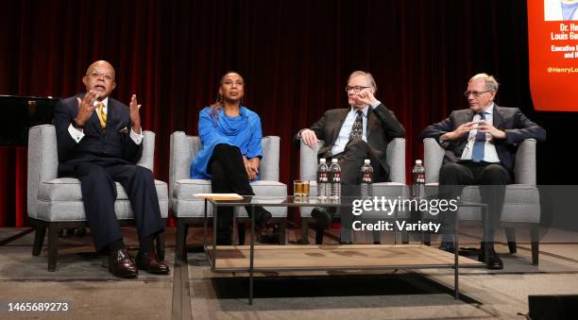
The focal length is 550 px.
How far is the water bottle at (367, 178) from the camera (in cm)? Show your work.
Edges: (367, 159), (366, 197)
Physical size ≈ 20.1 cm
Size in the image = √((367 - 366)² + (197 - 159)²) = 38 px
Depth = focal length × physical size / size in the image = 550 × 20.1 / 38 = 290.9 cm
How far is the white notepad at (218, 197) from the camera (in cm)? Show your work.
Edges: (195, 197), (243, 197)
Physical size ≈ 19.4 cm
Size in the image = 243 - 195 = 48 px
Depth = focal length × physical size / size in the image = 550 × 19.4 / 48 = 222.3 cm
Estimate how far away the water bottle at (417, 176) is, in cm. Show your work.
Edges: (418, 159), (418, 198)
Physical size ≈ 19.1 cm
Size in the image = 198 - 159 = 39 px
Depth = focal length × physical size / size in the image = 550 × 19.1 / 39 = 269.4 cm
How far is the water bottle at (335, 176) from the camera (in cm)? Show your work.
Edges: (334, 158), (337, 199)
Physical size ≈ 19.0 cm
Size in the image = √((337 - 334)² + (199 - 158)²) = 41 px
Depth = focal length × physical size / size in the image = 550 × 19.0 / 41 = 254.9 cm
